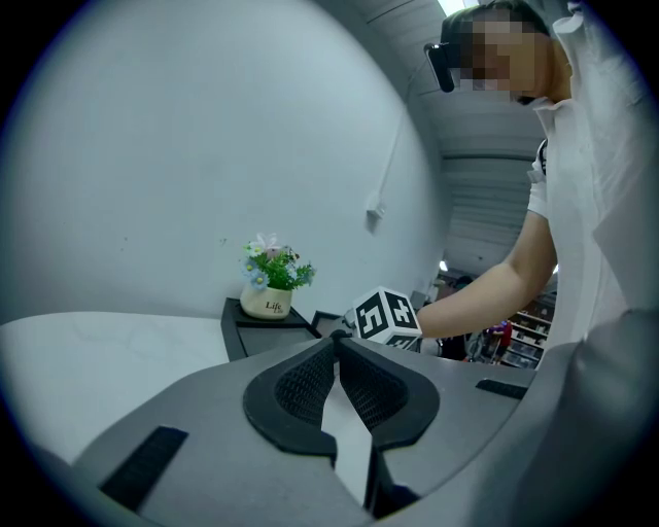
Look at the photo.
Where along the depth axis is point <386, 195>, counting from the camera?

Approx. 762 millimeters.

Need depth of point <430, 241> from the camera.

Approx. 1502 millimeters.

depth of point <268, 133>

Approx. 342 millimeters.

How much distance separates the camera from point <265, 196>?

Approx. 393 millimeters.

